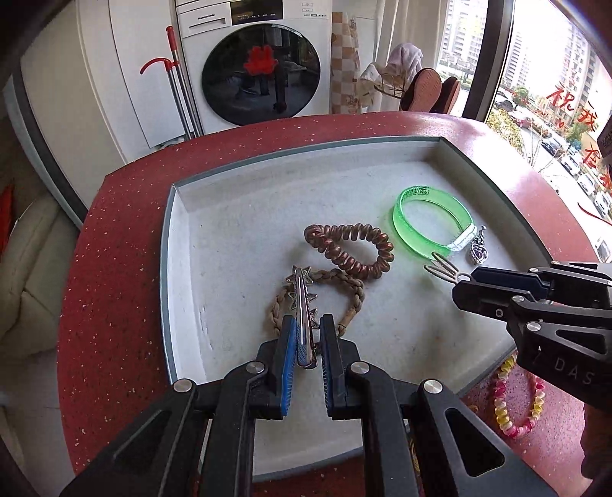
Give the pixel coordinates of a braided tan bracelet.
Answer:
(354, 286)

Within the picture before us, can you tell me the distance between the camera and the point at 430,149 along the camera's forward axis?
0.23m

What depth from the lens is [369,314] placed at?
0.471ft

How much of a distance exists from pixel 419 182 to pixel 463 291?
0.13 metres

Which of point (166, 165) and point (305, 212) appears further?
point (166, 165)

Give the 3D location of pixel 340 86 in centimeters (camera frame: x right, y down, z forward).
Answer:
(16.0, -86.4, 93.0)

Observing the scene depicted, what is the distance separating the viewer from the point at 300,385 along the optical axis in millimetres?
122

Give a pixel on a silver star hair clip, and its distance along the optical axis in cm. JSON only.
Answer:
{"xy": [301, 302], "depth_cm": 13.6}

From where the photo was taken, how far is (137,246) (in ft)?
0.60

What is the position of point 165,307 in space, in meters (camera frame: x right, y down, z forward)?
(-0.081, 0.026, 0.114)

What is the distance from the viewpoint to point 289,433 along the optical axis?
107 mm

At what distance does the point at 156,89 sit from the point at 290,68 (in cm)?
56.3

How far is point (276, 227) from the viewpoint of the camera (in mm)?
183

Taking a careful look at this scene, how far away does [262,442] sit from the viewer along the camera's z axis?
0.10 meters

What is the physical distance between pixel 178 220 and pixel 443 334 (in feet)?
0.71

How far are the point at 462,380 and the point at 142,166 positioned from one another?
1.409 ft

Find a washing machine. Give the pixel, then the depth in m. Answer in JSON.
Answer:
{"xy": [256, 60], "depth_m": 0.663}

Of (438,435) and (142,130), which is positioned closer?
(438,435)

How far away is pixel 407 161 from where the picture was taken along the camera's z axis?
0.23m

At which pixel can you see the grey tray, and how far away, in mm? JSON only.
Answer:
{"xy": [168, 244], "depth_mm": 142}
